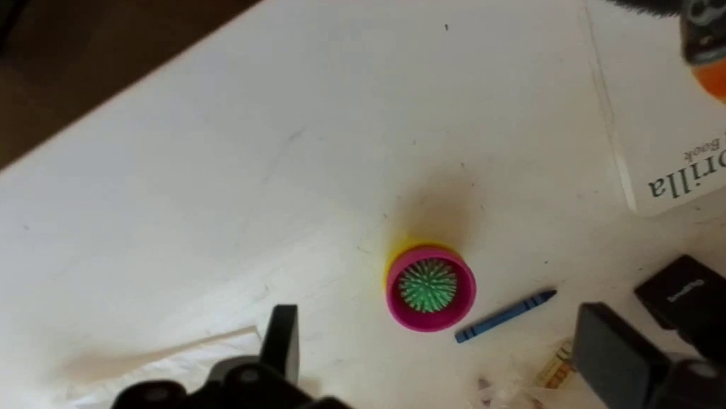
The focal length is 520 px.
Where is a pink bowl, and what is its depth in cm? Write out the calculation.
Position in the image: (422, 321)
Opposite edges: (386, 288), (475, 288)
Apparent size = 475 - 386 = 89 px
True size: about 5.9 cm
Distance from the camera = focal length * true size / apparent size = 520 * 5.9 / 89 = 34.5 cm
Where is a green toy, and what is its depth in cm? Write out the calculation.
Position in the image: (428, 280)
Opposite edges: (400, 294), (456, 278)
Apparent size = sqrt((456 - 400)^2 + (294 - 278)^2) = 58 px
True size: about 3.8 cm
Distance from the camera = focal length * true size / apparent size = 520 * 3.8 / 58 = 34.1 cm
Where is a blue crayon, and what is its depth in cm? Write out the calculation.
Position in the image: (525, 305)
Opposite edges: (456, 339), (556, 291)
Apparent size = sqrt((556 - 456)^2 + (339 - 291)^2) = 111 px
True size: about 8.5 cm
Distance from the camera = focal length * true size / apparent size = 520 * 8.5 / 111 = 39.8 cm
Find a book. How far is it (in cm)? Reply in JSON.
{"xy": [692, 51], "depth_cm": 32.2}
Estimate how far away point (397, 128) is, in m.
0.348
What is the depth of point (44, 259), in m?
0.376
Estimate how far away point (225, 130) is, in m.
0.343
